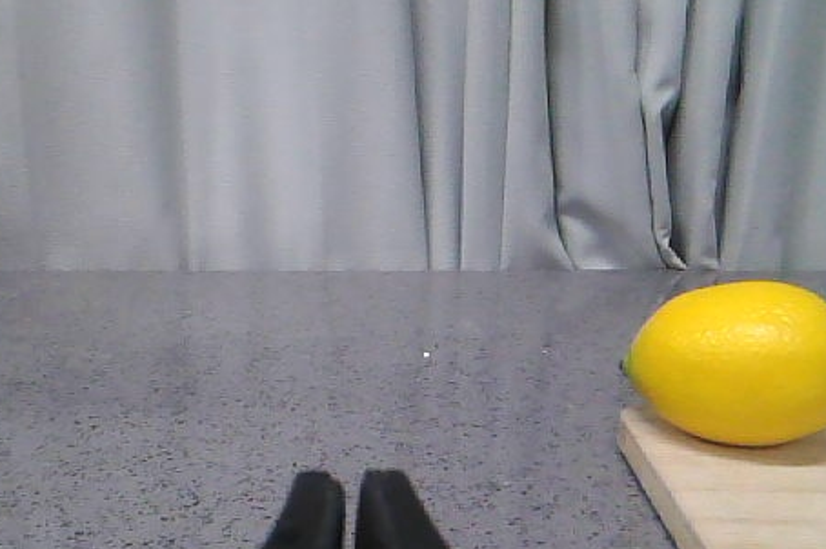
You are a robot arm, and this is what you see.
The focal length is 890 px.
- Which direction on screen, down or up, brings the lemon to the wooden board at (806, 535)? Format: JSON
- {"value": "down"}
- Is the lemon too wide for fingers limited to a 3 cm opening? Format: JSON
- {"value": true}
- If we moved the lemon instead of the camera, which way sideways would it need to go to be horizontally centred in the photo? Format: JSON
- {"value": "left"}
